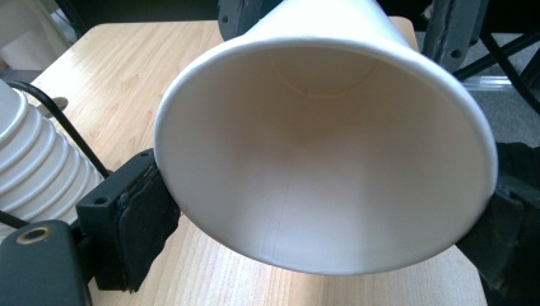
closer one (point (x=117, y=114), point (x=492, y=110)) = point (x=117, y=114)
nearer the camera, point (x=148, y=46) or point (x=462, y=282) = point (x=462, y=282)
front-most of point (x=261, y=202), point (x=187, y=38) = point (x=261, y=202)
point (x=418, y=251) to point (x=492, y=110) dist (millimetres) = 1354
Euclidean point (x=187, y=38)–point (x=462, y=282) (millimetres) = 495
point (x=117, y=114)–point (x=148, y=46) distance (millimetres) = 170
